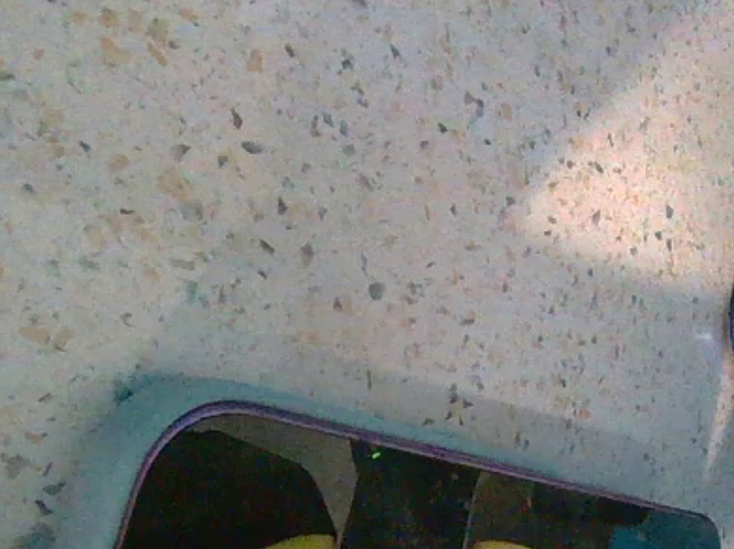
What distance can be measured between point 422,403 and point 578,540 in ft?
0.140

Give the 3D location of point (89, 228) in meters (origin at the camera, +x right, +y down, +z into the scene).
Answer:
(-0.034, -0.006, 0.090)

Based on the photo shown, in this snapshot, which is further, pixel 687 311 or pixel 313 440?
pixel 687 311

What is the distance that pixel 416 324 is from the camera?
0.422 feet

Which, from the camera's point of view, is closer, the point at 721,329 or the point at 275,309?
the point at 275,309

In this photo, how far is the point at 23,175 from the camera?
85mm

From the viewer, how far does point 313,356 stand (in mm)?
113

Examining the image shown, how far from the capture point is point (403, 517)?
109mm

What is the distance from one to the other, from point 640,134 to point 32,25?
5.81 inches

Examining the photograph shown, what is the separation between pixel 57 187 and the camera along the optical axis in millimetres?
88

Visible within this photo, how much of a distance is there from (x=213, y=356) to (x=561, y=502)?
0.072 metres

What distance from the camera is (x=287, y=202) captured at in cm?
11.1

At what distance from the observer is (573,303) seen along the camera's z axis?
0.163 metres

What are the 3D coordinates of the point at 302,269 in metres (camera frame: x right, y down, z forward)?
(-0.010, -0.001, 0.112)

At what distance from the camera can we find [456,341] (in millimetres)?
136

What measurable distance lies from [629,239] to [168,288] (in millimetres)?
125

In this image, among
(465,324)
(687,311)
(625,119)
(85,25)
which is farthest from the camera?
(687,311)
